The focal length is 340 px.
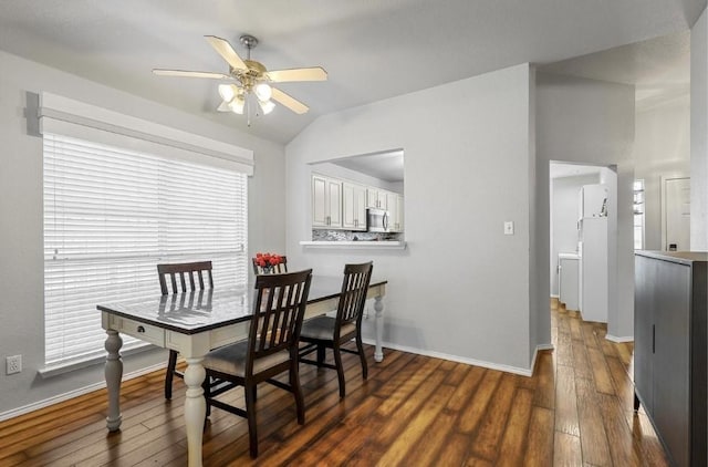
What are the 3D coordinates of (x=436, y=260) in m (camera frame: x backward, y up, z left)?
(-3.28, -0.26, -0.79)

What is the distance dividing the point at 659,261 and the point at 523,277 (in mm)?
1145

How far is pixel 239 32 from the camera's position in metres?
2.43

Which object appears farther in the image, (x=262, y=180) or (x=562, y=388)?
(x=262, y=180)

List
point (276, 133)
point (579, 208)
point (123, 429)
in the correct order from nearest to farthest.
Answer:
1. point (123, 429)
2. point (276, 133)
3. point (579, 208)

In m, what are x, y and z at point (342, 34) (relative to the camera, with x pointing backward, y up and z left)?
(-2.49, 1.44, 0.08)

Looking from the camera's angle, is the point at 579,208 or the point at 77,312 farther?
the point at 579,208

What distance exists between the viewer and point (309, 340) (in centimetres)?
259

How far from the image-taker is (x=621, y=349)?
11.3 ft

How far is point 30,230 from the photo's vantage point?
2293 millimetres

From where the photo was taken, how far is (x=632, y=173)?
12.1 ft

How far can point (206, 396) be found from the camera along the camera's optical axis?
205 cm

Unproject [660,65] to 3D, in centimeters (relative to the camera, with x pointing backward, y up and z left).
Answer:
(-332, 162, -297)

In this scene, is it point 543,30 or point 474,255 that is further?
point 474,255

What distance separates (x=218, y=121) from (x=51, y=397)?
2643 millimetres

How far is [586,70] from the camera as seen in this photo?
3393 mm

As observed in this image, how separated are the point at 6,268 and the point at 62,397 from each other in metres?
0.98

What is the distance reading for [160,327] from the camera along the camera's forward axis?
1.69 m

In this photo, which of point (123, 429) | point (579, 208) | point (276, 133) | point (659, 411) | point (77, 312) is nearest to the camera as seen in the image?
point (659, 411)

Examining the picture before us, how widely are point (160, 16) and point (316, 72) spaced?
1.10 metres

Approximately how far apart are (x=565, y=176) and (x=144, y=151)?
673 centimetres

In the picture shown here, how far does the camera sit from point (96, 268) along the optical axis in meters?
2.64

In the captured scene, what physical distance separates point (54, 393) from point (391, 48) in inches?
138
